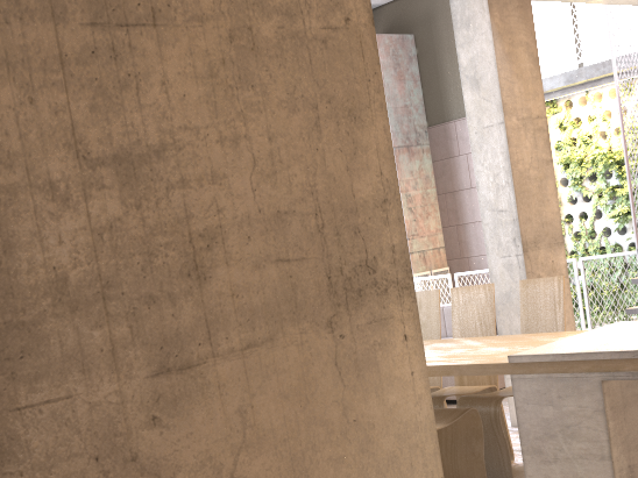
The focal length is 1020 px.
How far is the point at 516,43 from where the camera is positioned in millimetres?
7791

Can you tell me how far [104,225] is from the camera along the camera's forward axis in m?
2.75

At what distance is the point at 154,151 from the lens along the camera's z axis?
2.89m

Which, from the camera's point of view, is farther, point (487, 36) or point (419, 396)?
point (487, 36)

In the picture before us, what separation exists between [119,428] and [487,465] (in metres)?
3.73

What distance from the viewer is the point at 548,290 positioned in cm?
636

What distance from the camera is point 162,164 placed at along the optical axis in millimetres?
2907

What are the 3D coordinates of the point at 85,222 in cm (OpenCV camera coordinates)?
(-62, -4, 272)

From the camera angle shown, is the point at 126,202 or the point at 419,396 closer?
the point at 126,202

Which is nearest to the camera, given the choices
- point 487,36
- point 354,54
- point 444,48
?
point 354,54

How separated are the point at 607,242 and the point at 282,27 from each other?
1158 cm

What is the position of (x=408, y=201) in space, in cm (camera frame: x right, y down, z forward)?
(132, -53, 1544)

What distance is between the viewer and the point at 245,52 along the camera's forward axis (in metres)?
3.16

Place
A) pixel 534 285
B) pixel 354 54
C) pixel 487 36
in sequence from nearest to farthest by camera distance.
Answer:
pixel 354 54 → pixel 534 285 → pixel 487 36

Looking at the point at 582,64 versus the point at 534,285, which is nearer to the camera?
the point at 534,285

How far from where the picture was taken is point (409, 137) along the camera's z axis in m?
15.6

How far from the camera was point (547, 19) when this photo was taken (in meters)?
13.3

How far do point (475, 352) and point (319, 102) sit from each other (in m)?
2.71

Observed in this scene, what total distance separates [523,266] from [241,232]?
486cm

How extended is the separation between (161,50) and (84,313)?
0.79 meters

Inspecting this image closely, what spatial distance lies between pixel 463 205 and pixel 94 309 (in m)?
13.1

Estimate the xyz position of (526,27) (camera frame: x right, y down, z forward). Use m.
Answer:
(1.53, -1.54, 7.89)

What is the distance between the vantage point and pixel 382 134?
3524mm
